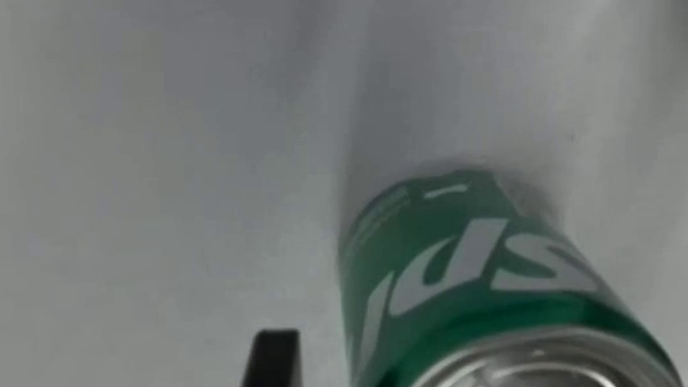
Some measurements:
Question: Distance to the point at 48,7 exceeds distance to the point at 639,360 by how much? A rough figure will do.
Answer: By about 0.09 m.

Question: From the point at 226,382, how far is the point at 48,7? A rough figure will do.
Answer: It's about 0.11 m.

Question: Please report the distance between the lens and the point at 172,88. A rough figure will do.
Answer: 0.23 m, roughly.

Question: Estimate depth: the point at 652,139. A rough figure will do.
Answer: About 0.24 m from the camera.

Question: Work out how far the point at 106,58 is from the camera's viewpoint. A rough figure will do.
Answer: I'd say 0.23 m.

